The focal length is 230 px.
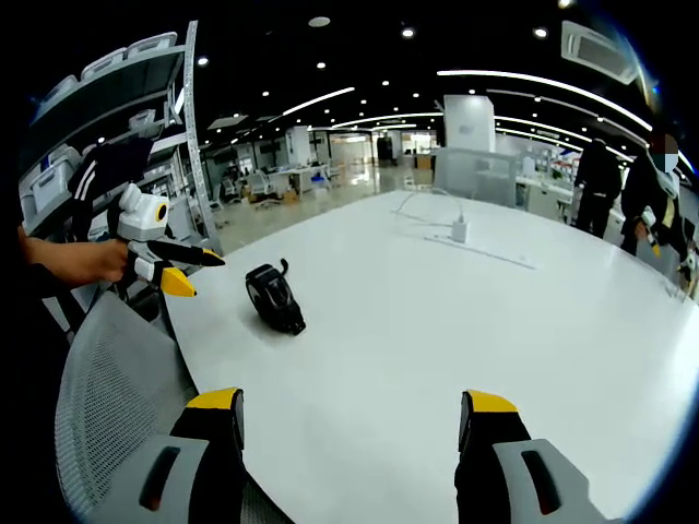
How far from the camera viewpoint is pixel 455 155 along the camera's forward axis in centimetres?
99.9

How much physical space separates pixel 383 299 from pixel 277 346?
0.175 m

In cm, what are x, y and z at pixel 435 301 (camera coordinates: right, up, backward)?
(12.9, -3.5, -34.4)

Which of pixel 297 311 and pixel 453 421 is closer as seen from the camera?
pixel 453 421

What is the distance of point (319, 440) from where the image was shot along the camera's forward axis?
180 mm

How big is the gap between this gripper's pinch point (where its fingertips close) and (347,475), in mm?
111

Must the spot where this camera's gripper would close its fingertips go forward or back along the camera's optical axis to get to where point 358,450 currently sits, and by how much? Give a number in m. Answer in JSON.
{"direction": "forward", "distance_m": 0.044}

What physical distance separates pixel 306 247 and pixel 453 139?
4.543 m

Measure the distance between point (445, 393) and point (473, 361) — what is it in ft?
0.192

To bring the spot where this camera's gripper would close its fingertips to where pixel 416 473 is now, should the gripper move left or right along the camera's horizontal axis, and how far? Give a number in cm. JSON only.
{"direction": "right", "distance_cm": 5.2}

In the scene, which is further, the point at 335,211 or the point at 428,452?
the point at 335,211

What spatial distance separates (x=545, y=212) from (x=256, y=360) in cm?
312.5

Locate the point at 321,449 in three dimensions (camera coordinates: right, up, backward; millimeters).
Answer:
(-28, -158, -172)

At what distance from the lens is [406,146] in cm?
456.9

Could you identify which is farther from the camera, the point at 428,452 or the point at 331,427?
the point at 331,427

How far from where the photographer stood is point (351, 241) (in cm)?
57.6

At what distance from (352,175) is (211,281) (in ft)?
15.533

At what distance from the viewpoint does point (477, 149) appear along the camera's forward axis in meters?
3.477

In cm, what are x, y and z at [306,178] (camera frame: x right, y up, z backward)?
(-91.8, 202.1, -427.5)

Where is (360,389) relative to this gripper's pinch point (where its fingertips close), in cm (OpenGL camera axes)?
(0.5, -5.7, -10.4)

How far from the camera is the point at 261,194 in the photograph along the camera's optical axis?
4.284 metres

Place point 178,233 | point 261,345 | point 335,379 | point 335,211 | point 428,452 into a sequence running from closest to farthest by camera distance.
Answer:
1. point 428,452
2. point 335,379
3. point 261,345
4. point 335,211
5. point 178,233

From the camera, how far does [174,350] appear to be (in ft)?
0.960

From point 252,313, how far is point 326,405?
0.694 ft

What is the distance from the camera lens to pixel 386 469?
0.489 ft

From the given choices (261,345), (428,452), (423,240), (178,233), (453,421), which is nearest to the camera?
(428,452)

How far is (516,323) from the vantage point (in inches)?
10.89
